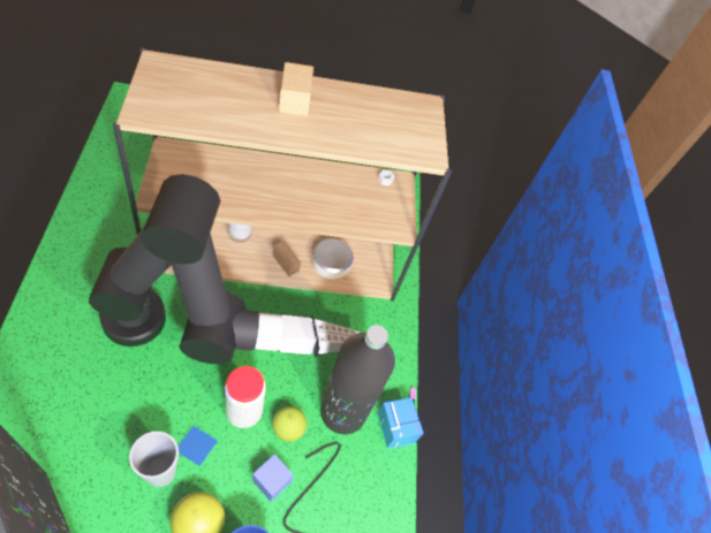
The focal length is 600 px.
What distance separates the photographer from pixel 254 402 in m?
0.97

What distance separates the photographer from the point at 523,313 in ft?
5.19

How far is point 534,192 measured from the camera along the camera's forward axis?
1642 mm

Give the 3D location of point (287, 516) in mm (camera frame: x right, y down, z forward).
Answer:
(-112, 411, 983)

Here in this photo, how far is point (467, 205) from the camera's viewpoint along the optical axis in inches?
98.00

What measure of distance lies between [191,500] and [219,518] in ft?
0.17

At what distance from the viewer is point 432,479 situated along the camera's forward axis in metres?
1.83

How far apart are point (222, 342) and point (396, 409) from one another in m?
0.34

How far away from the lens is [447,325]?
2150mm

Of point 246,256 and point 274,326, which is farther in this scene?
point 246,256

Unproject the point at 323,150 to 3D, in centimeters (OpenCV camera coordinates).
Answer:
(-4.9, -17.7, 91.1)

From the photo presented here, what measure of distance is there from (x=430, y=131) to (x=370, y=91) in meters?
0.13

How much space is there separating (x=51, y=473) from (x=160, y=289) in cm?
37.6

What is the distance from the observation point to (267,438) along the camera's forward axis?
1.05m

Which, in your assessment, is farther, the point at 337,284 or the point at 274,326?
the point at 337,284

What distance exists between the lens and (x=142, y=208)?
1029 mm

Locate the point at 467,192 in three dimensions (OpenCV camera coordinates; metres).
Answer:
(0.471, -0.311, 2.529)

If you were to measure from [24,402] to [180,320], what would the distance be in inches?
11.49

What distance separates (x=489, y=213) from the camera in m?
2.48

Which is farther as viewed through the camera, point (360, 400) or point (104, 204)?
point (104, 204)

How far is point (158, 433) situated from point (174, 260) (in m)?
0.28
